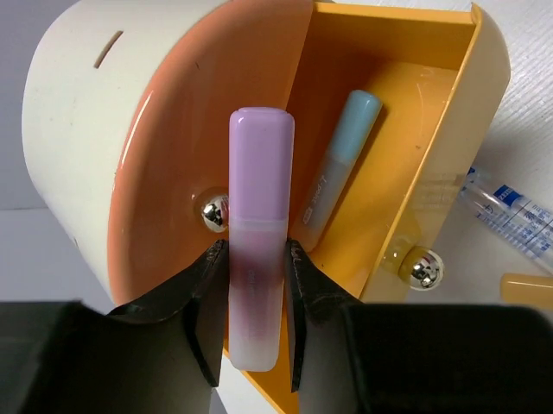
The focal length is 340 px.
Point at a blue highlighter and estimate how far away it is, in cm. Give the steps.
Pixel: (341, 165)
Edge pixels: (323, 164), (348, 175)
Apparent span = √((348 − 323)² + (175 − 164)²) = 27 px
True span ≈ 1.9 cm
Distance = focal length × true span / apparent span = 340 × 1.9 / 27 = 23.9 cm
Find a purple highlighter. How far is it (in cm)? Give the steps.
Pixel: (259, 216)
Edge pixels: (229, 239), (286, 239)
Apparent span = 286 − 229 = 57 px
True span ≈ 2.3 cm
Distance = focal length × true span / apparent span = 340 × 2.3 / 57 = 13.7 cm
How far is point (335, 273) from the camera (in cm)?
24.7
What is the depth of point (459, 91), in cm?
13.0
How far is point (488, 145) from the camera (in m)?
0.265
